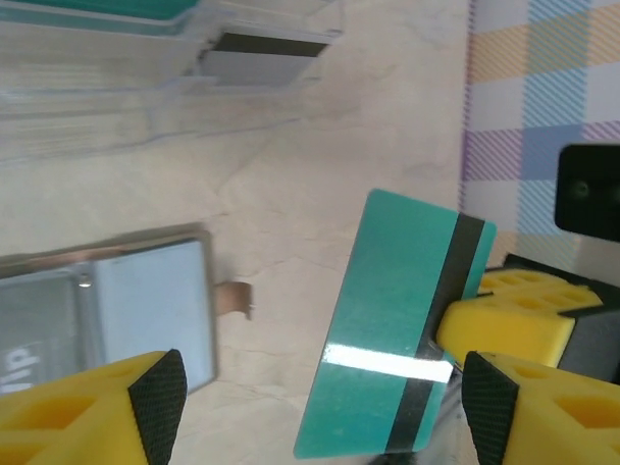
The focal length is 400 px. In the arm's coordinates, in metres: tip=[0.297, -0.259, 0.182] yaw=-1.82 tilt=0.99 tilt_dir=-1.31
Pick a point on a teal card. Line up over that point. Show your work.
Teal card: at (420, 255)
Where the gripper would land: (57, 290)
Error right in the picture: about 0.046 m
Error up in the picture: about 0.023 m
Picture right, in the arm's axes = (cos(yaw), sin(yaw)) = (cos(-1.82), sin(-1.82)) = (-0.247, -0.969)
Picture up, in the arm's axes = (-sin(yaw), cos(yaw)) = (0.969, -0.247)
Move = error right * picture right + error up * picture up = 0.046 * (-0.247, -0.969) + 0.023 * (0.969, -0.247) = (0.011, -0.050) m
Target = tip + move = (0.297, -0.259) + (0.011, -0.050) = (0.308, -0.309) m
Length of the move = sqrt(0.011^2 + (-0.050)^2) = 0.051 m
Lined up to begin with (within 0.02 m)? 0.051 >= 0.02, so no
